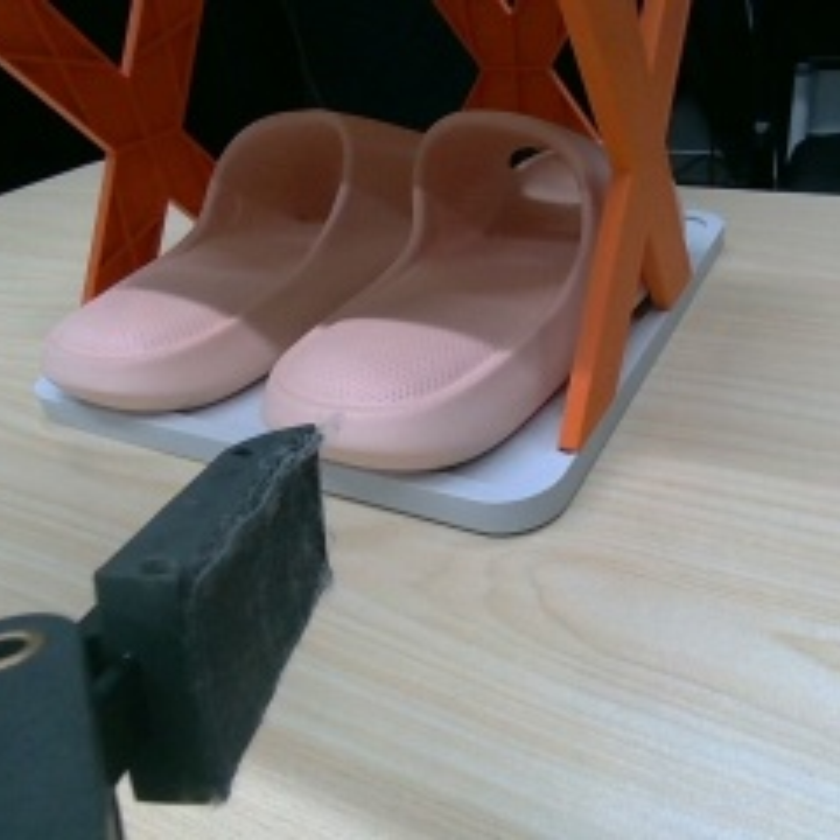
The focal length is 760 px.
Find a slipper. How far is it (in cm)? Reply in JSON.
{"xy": [187, 330], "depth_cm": 28.6}
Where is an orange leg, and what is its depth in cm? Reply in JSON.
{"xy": [120, 103], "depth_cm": 32.9}
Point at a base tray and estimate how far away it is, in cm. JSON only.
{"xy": [502, 495], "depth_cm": 22.9}
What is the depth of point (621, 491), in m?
0.246
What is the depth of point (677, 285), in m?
0.321
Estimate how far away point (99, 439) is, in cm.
30.0
